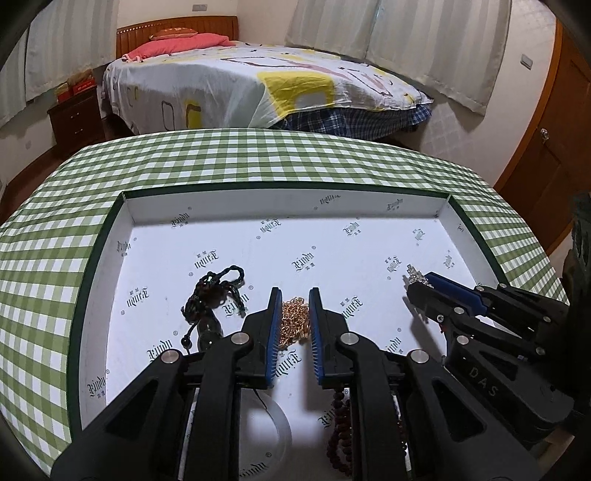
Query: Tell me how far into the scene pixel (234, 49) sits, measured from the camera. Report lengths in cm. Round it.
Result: About 94cm
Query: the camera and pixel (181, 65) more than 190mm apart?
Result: Yes
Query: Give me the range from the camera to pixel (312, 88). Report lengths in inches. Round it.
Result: About 16in
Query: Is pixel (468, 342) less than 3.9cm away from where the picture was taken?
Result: No
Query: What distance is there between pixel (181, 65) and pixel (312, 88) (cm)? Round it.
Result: About 37cm
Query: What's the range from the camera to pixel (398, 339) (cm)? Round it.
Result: About 14cm
